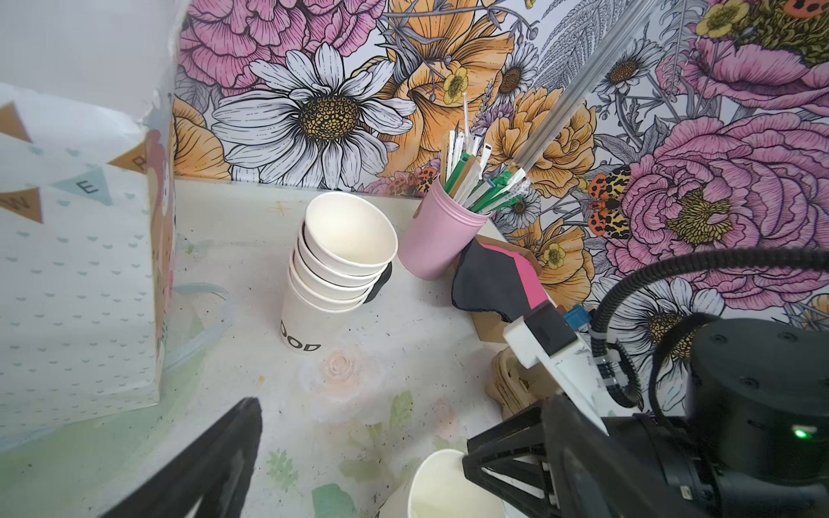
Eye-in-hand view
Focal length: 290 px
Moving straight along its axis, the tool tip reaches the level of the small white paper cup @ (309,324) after 17.5 centimeters.
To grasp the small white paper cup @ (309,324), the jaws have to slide left.
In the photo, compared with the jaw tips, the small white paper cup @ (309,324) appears higher.
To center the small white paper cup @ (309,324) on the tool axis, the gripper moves 10.0 centimeters left and 11.3 centimeters down.
